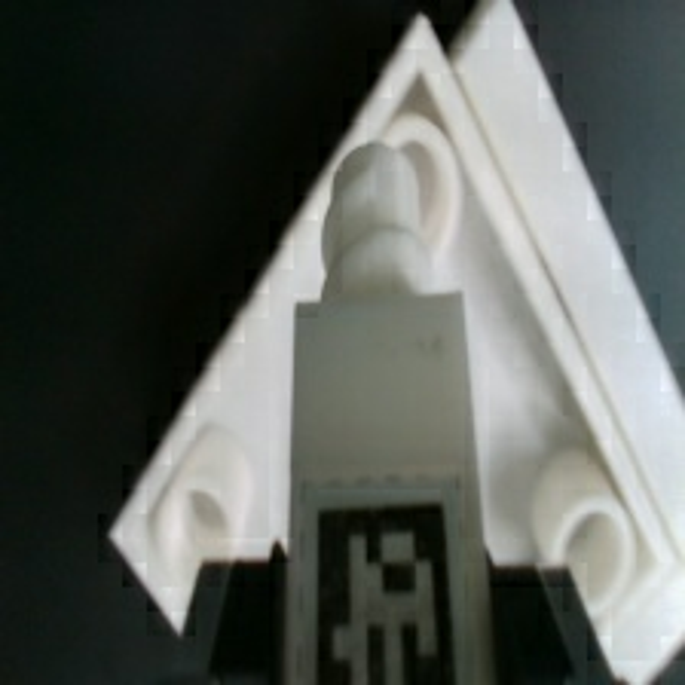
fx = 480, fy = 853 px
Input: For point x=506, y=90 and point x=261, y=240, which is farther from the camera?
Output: Looks like point x=261, y=240.
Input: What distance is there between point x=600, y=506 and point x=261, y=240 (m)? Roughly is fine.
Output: Best guess: 0.15 metres.
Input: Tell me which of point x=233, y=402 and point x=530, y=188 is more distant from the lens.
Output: Point x=233, y=402 is more distant.
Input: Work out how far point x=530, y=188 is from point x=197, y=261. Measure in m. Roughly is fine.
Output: Close to 0.14 metres.
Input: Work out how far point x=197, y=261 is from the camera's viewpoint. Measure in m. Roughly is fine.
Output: Close to 0.21 metres.
